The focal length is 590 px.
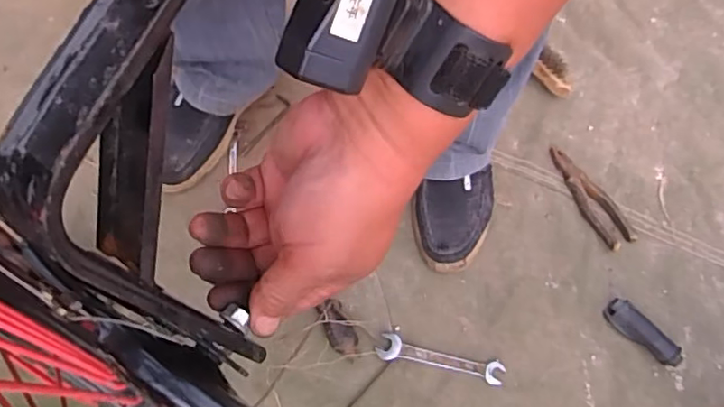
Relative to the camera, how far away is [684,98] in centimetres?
88.2

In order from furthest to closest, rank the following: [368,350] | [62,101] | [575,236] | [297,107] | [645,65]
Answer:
[645,65], [575,236], [368,350], [297,107], [62,101]

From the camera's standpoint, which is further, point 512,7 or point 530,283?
point 530,283

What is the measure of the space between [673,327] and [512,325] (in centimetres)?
20.1

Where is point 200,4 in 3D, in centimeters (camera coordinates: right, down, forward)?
(-18.4, -22.6, 69.3)

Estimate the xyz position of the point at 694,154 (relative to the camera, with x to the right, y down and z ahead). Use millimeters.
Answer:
(475, -69, 834)

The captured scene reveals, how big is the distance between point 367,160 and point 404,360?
0.483 m

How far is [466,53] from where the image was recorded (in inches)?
9.51

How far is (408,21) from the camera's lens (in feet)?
0.794

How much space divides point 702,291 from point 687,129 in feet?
0.812

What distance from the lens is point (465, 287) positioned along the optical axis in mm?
748

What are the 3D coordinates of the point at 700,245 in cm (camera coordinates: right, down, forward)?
(45.2, 5.7, 77.1)

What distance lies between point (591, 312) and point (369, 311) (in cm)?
28.1

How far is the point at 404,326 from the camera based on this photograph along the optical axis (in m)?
0.728

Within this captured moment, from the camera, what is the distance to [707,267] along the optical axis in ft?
2.497

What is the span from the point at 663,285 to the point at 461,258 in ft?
0.863

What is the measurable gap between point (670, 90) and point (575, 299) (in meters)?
0.383

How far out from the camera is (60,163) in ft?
0.588

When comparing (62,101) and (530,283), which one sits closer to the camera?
(62,101)

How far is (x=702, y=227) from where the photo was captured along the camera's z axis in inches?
30.84

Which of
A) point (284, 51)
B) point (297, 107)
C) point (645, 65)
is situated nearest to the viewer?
point (284, 51)

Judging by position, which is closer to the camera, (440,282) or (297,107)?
(297,107)

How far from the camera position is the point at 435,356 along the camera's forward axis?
704 millimetres
